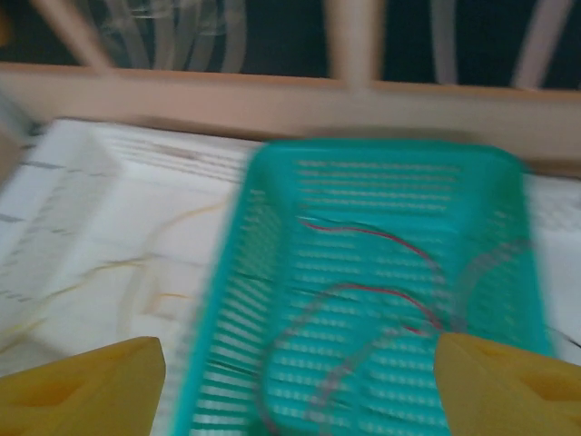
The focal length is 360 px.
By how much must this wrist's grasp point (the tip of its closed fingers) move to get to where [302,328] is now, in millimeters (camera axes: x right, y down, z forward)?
(11, 79, 288)

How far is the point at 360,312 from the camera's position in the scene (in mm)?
379

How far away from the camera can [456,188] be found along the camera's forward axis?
0.363 meters

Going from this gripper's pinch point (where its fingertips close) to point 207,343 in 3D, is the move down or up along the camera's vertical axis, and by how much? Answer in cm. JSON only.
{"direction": "down", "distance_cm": 6.6}

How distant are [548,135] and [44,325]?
624mm

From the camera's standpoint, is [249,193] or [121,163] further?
[121,163]

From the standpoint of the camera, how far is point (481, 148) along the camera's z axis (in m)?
0.330

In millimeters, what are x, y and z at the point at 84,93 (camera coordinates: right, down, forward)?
(-315, -197, 545)

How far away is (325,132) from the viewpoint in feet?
1.553

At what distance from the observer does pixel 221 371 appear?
0.311 meters

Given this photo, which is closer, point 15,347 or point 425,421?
point 425,421

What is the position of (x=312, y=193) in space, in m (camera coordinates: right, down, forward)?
(0.026, -0.032, 0.413)

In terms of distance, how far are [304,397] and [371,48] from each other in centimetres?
34.8

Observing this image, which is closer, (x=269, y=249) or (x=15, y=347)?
(x=269, y=249)

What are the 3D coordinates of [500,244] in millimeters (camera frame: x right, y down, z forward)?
(184, 20, 311)

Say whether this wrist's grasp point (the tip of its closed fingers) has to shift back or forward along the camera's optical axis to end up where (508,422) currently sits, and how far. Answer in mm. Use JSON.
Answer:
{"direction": "back", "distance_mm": 30}

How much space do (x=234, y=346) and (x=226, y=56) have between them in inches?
12.40

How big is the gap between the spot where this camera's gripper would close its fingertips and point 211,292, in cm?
22.9

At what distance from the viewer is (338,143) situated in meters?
0.361

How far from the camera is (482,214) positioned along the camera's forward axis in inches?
13.70

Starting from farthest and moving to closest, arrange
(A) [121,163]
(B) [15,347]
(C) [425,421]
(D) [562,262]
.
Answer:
1. (A) [121,163]
2. (B) [15,347]
3. (D) [562,262]
4. (C) [425,421]

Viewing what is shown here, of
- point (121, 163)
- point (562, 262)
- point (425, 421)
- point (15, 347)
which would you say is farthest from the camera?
point (121, 163)

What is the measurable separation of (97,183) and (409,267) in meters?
0.433

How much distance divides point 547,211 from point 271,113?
13.01 inches

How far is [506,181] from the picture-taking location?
31.9 centimetres

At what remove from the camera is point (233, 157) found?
1.374ft

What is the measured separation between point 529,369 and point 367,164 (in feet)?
1.013
